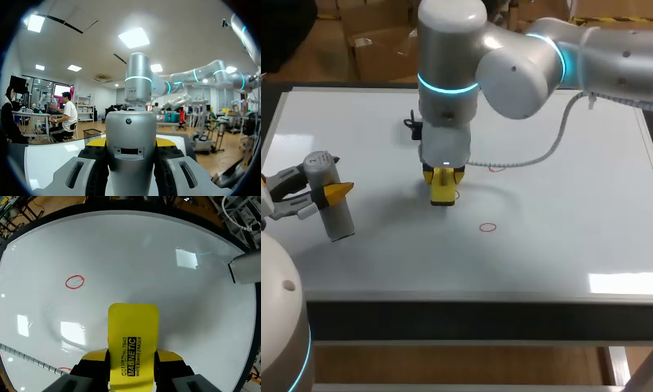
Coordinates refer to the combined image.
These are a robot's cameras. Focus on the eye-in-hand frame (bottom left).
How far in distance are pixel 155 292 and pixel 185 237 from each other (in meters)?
0.132

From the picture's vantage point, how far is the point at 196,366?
146 millimetres

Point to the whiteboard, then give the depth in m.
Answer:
[134,248], 0.166 m

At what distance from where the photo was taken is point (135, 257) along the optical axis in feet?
0.539

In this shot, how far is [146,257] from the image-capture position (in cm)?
16.5

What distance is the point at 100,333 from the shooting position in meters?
0.148

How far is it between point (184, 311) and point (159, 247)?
113 mm

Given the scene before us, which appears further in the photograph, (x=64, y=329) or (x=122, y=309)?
(x=64, y=329)

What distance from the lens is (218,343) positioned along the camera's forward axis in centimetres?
15.4

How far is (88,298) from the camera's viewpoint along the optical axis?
0.153 m

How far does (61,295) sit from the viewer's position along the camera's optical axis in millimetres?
152

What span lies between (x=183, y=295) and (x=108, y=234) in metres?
0.161

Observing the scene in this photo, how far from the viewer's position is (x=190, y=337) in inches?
6.03

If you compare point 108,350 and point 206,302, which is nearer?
point 108,350

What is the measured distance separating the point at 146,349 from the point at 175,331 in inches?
3.42

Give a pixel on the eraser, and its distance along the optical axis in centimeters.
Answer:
(133, 342), 8.9 centimeters

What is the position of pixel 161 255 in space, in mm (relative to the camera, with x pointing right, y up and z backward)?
(51, 64, -167)

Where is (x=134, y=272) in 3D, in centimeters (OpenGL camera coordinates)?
(0.5, 3.2, -16.1)
